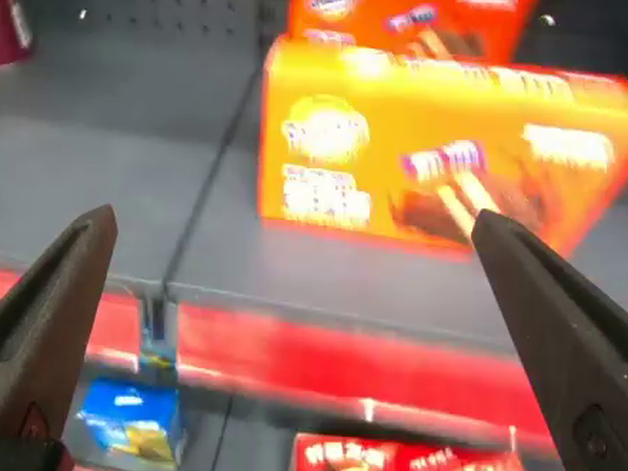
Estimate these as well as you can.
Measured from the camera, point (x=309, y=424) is 25.2 in away.
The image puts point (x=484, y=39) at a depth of 17.3 in.
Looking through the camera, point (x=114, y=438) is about 20.3 in away.
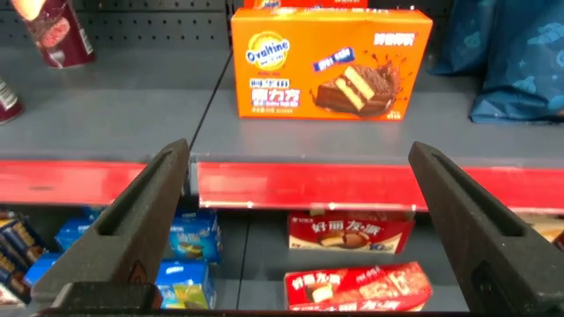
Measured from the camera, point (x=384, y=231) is 24.2 in away.
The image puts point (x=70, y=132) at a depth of 11.7 in.
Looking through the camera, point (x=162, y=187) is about 3.7 in away.
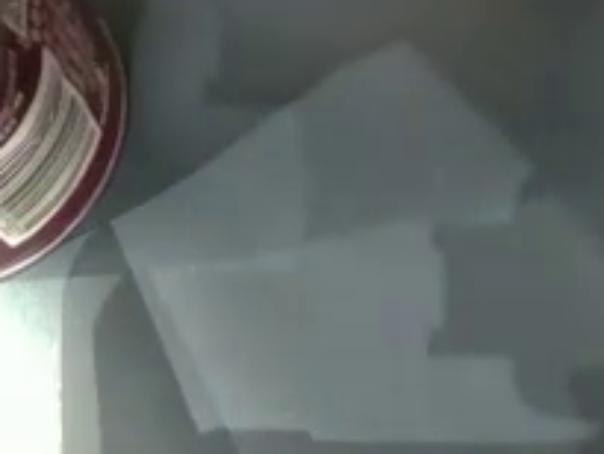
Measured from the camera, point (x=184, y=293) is 7.1 in away.
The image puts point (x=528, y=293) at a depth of 7.3 in.
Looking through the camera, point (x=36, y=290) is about 7.1 in away.
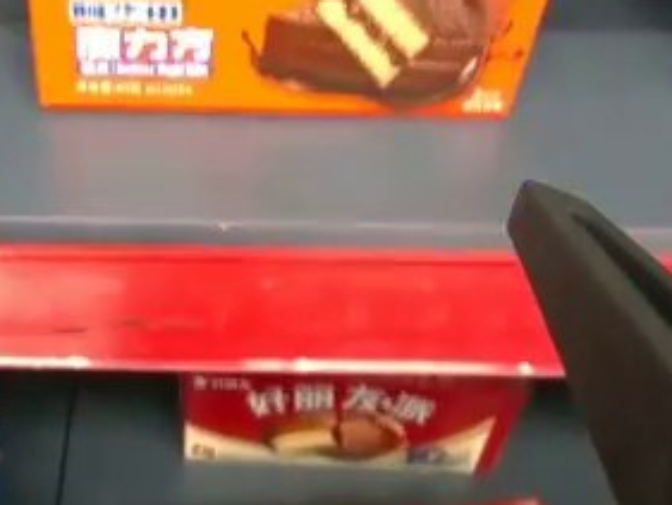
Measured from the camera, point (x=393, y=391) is 24.4 in away.
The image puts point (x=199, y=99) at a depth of 11.4 in.
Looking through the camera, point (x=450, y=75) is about 11.9 in away.
